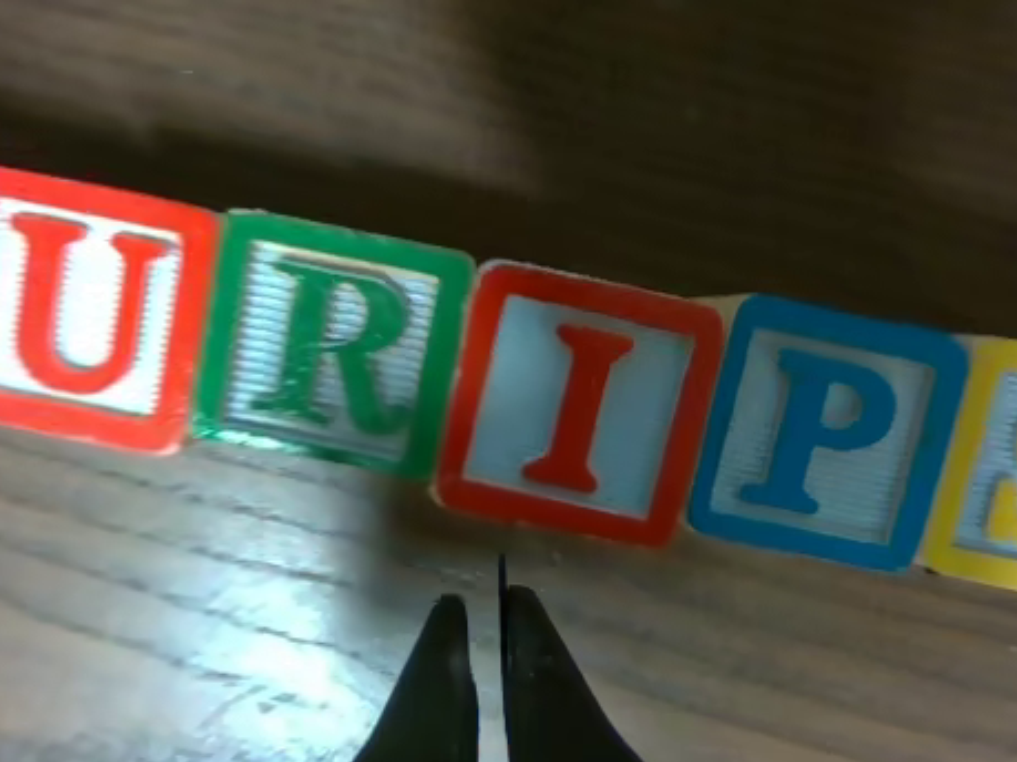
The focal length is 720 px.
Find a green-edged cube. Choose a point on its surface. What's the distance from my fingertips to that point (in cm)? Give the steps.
Where the fingertips would meet: pixel (467, 659), depth ~ 9.5 cm
Green-edged cube: pixel (340, 300), depth ~ 8.5 cm
Ahead = object depth - fingertip depth = 8.5 - 9.5 = -1.0 cm
Right of the fingertips ~ -1.5 cm
Down from the fingertips ~ -4.6 cm
Straight-line distance = sqrt(ahead**2 + right**2 + down**2) = sqrt((-1.0)**2 + (-1.5)**2 + (-4.6)**2) = 4.9 cm
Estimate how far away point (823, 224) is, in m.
0.113
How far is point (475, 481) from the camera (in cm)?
8.7
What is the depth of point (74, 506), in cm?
11.8
